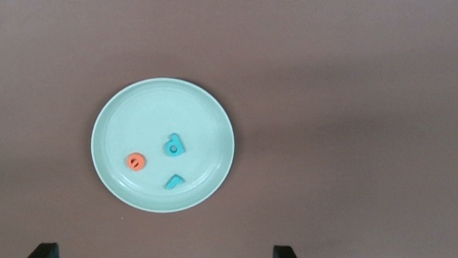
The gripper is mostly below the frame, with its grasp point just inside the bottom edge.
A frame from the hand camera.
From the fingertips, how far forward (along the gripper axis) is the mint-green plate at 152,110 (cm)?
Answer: 35.1 cm
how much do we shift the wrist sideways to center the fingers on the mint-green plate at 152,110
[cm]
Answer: 4.3 cm left
